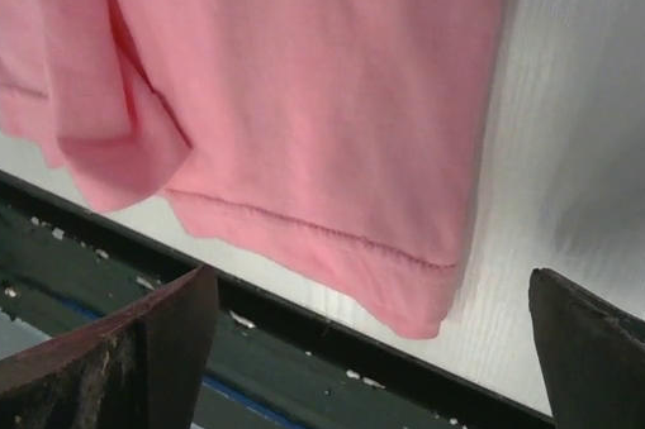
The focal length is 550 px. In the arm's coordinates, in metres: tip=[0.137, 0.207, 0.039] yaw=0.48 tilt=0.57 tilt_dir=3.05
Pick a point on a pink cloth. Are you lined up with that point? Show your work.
Pink cloth: at (238, 39)
Going straight down, the gripper lands at: (408, 235)
Error right in the picture ≈ -0.060 m
Error up in the picture ≈ 0.049 m
Picture right, in the arm's axes = (cos(yaw), sin(yaw)) = (cos(0.48), sin(0.48)) = (0.887, 0.462)
Picture up, in the arm's axes = (-sin(yaw), cos(yaw)) = (-0.462, 0.887)
Move = error right × picture right + error up × picture up = -0.060 × (0.887, 0.462) + 0.049 × (-0.462, 0.887) = (-0.076, 0.016) m
Target = tip + move = (0.137, 0.207) + (-0.076, 0.016) = (0.061, 0.223) m
Length of the move = √((-0.076)² + 0.016²) = 0.078 m
Lined up (within 0.02 m)? 0.078 ≥ 0.02, so no
